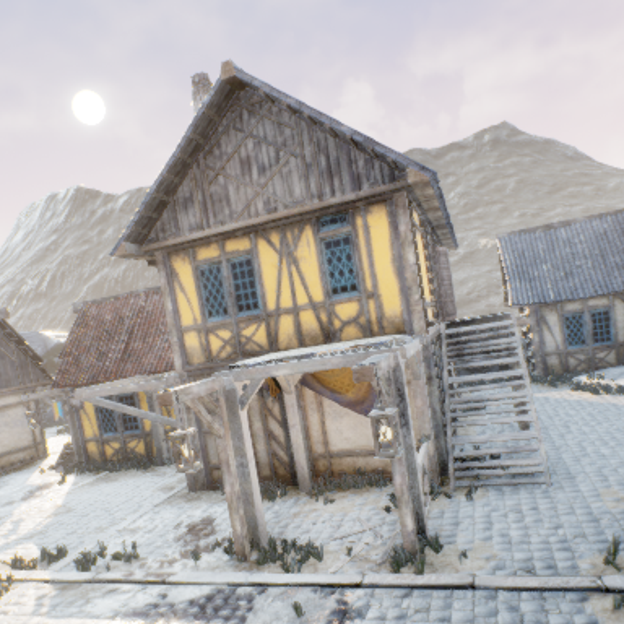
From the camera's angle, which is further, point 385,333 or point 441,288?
point 441,288

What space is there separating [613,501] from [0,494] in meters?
16.2

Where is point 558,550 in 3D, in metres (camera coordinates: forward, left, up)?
(6.91, -3.35, -3.26)

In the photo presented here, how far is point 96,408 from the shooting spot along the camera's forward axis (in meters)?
16.8

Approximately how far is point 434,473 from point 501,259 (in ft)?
45.8

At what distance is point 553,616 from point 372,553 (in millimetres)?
2764

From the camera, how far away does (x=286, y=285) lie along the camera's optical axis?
37.8 feet

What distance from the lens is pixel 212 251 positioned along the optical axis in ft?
39.5

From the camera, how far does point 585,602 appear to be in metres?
5.64

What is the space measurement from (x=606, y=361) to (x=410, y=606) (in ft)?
55.7

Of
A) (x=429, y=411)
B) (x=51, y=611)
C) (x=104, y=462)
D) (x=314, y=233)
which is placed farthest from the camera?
(x=104, y=462)

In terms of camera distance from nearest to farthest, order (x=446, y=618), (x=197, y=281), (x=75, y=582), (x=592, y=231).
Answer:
(x=446, y=618)
(x=75, y=582)
(x=197, y=281)
(x=592, y=231)

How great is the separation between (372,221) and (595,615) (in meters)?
7.74

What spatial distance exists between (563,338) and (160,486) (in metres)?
15.6

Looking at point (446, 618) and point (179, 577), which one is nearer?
point (446, 618)

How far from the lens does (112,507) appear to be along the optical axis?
39.4ft

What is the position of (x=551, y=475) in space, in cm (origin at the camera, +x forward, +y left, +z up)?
(986, -457, -315)

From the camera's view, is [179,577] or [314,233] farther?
[314,233]

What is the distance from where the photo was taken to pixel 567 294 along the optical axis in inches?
781

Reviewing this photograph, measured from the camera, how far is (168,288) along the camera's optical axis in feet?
40.7

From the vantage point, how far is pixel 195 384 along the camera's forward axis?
7.32m

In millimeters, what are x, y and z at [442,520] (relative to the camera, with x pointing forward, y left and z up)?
(8440, -2174, -3499)

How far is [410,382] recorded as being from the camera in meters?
10.8
